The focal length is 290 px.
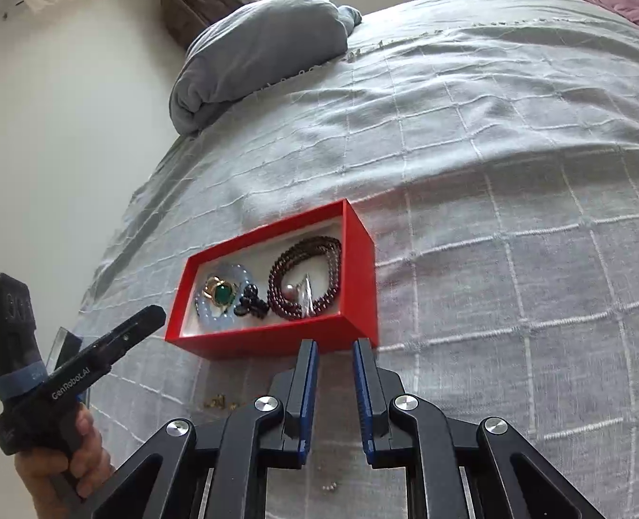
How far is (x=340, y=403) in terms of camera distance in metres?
0.183

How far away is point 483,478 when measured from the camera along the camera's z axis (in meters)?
0.049

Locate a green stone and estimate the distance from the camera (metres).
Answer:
[221, 293], 0.237 metres

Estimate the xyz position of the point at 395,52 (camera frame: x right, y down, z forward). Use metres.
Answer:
(0.146, -0.424, 0.475)

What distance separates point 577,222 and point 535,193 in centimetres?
4.3

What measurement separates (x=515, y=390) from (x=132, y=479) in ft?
0.598

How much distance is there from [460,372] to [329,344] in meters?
0.089

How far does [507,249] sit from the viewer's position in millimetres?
177

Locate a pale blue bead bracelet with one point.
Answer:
(201, 307)

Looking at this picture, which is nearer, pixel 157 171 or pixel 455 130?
pixel 455 130

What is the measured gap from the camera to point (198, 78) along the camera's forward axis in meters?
0.631

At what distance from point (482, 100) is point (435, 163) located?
0.435 feet

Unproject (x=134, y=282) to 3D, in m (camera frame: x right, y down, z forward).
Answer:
(-0.350, 0.039, 0.476)

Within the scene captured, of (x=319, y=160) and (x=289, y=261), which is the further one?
(x=319, y=160)

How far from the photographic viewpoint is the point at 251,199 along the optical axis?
1.253 ft

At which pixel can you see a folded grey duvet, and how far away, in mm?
(263,53), 603 mm

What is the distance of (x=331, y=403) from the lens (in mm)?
186

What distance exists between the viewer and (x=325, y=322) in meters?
0.163

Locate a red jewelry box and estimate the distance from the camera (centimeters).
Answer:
(357, 243), 20.6 centimeters

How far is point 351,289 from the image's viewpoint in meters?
0.175

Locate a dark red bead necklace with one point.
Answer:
[305, 279]

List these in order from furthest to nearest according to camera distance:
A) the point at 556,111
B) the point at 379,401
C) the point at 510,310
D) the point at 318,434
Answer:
1. the point at 556,111
2. the point at 318,434
3. the point at 510,310
4. the point at 379,401
